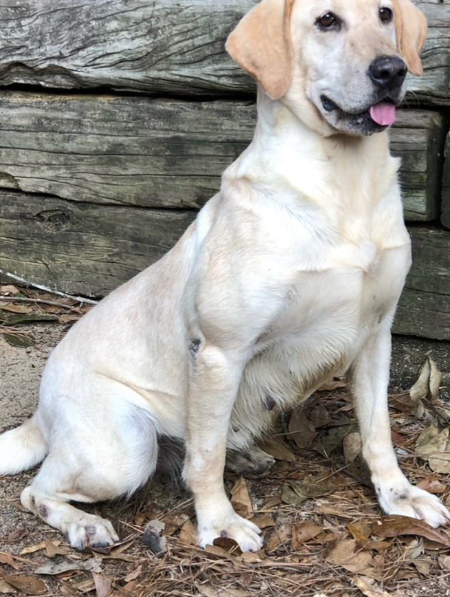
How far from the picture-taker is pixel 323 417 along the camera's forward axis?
158 inches

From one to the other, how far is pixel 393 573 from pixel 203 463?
0.70m

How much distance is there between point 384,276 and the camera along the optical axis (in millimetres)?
3075

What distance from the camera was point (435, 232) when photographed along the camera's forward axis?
12.8 feet

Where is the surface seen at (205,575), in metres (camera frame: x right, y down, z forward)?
(-0.06, 0.86, 2.97)

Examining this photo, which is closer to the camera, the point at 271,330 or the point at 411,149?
the point at 271,330

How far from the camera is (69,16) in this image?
430 centimetres

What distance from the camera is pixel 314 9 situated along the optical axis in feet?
9.69

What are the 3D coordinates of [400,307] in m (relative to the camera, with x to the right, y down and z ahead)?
(0.73, 0.04, 4.04)

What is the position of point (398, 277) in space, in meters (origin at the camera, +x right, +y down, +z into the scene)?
(0.56, -0.07, 3.13)

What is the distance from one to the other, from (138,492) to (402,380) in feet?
4.20

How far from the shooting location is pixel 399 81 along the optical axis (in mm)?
2844

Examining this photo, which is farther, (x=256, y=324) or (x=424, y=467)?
(x=424, y=467)

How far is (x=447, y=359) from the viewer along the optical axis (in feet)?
13.3

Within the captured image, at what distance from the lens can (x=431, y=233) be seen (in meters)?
3.91

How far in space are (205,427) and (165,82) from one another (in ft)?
5.71

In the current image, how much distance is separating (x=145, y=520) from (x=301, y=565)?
2.10ft

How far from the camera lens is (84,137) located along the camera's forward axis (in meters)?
4.45

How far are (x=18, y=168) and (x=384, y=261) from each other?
2.23m

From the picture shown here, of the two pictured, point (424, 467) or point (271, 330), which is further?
point (424, 467)

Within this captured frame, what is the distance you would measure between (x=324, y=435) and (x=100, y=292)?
4.69 feet
